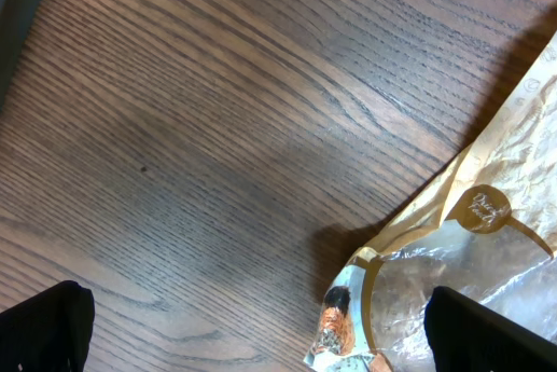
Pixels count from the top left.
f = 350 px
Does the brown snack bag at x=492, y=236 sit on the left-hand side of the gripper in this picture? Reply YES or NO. NO.
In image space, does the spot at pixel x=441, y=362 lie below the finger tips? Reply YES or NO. YES.
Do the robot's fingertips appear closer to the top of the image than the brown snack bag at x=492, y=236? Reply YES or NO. NO.
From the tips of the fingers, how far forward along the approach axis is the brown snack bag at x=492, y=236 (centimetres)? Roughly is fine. 6 centimetres.
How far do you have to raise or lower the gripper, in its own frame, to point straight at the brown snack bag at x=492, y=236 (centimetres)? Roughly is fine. 2 centimetres down.
